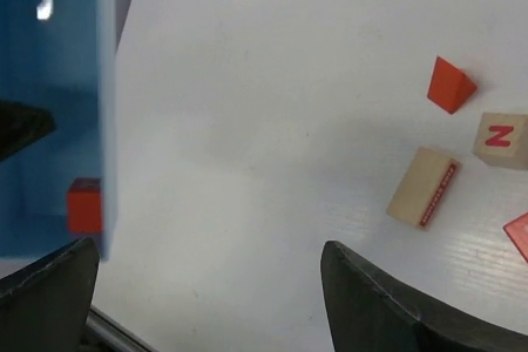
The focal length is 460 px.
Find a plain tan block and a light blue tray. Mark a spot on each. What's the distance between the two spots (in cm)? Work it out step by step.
Plain tan block: at (419, 194), depth ≈ 35.5 cm
Light blue tray: at (35, 24), depth ≈ 26.8 cm
Difference across the image ≈ 28.0 cm
Depth difference = 35.5 − 26.8 = 8.7 cm
Straight-line distance = √(difference across the image² + depth difference²) = √(28.0² + 8.7²) = 29.3 cm
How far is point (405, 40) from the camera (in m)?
0.410
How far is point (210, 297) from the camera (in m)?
0.517
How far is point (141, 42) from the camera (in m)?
0.793
